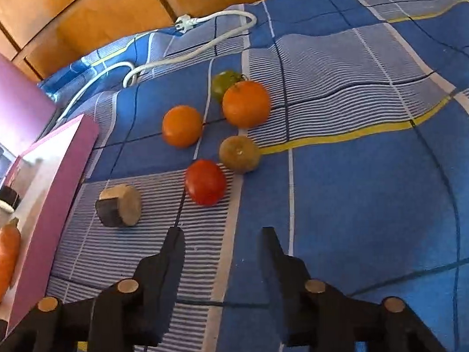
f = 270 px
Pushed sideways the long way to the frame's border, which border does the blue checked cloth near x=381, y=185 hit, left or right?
left
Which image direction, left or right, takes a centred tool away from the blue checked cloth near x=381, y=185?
left
